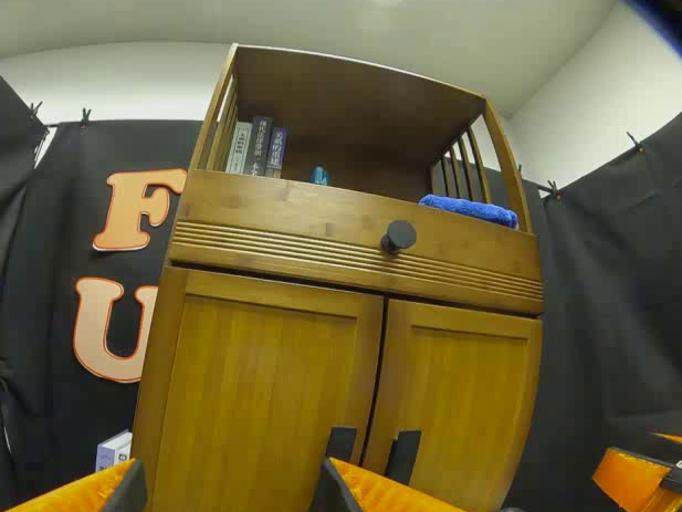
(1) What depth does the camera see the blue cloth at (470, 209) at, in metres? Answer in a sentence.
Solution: Measured from the camera, the blue cloth at (470, 209) is 0.560 metres away.
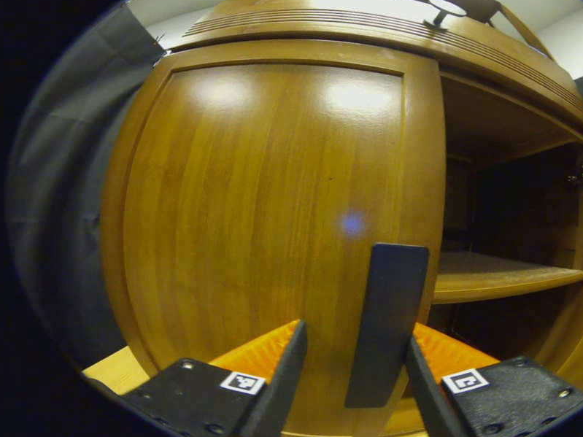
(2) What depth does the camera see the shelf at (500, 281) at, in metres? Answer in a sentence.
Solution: Measured from the camera, the shelf at (500, 281) is 0.149 metres away.
